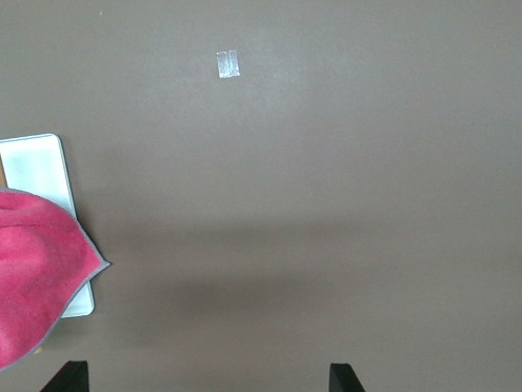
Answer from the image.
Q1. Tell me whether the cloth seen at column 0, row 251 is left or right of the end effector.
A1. Left.

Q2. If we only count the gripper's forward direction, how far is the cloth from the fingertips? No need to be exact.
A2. About 26cm.

